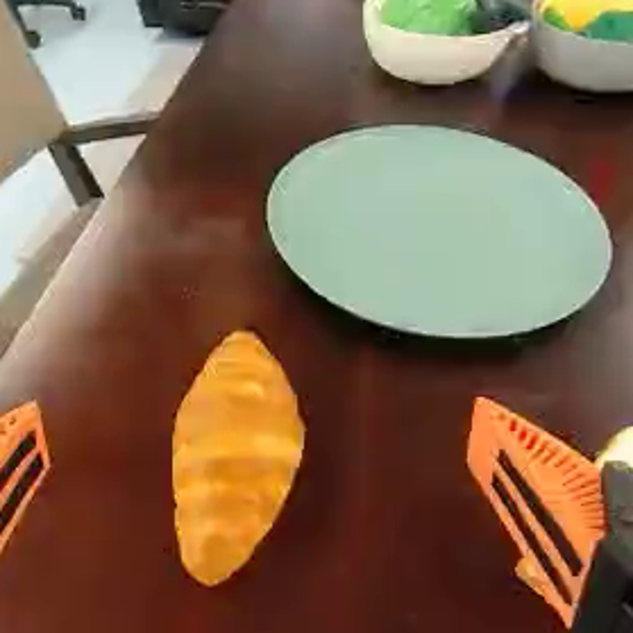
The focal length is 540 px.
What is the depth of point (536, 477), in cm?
13.7
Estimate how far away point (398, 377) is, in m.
0.331
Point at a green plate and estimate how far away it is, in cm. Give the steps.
Position in the image: (439, 232)
Edges: (267, 223), (612, 241)
Size in pixels = sqrt((612 - 267)^2 + (241 - 223)^2) = 345 px
True size: about 25.2 cm
Depth = focal length * true size / size in pixels = 540 * 25.2 / 345 = 39.4 cm
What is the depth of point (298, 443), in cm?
27.4
